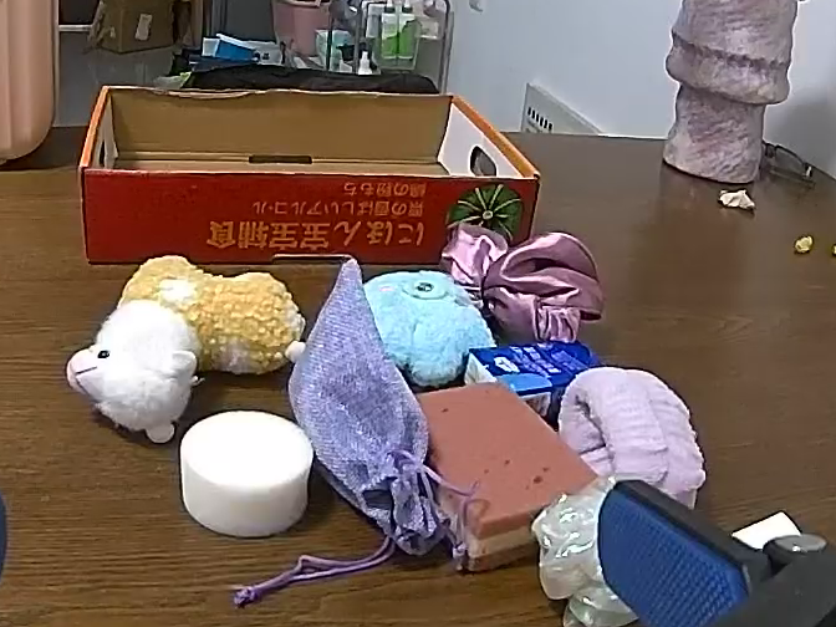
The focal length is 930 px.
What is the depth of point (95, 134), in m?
0.692
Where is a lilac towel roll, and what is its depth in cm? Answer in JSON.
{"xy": [641, 424], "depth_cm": 42.8}
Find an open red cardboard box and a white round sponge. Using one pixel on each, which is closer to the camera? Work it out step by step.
Open red cardboard box: at (311, 207), depth ≈ 65.2 cm
White round sponge: at (245, 470), depth ≈ 40.5 cm
Depths: 40.5 < 65.2
Closer to the camera: white round sponge
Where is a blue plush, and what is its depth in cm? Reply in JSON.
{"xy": [423, 325], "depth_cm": 53.9}
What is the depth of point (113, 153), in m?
0.804
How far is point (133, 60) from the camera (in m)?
4.299
